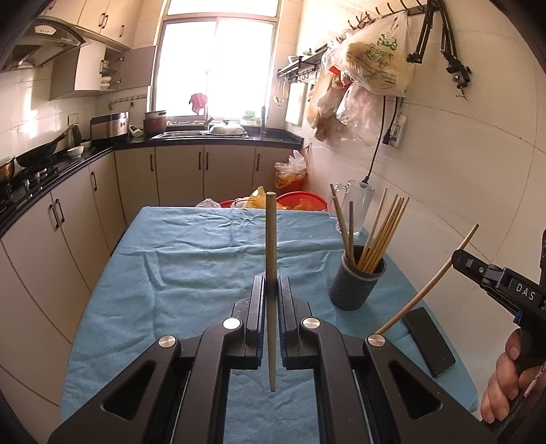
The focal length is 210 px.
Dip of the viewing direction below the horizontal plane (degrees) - 30 degrees
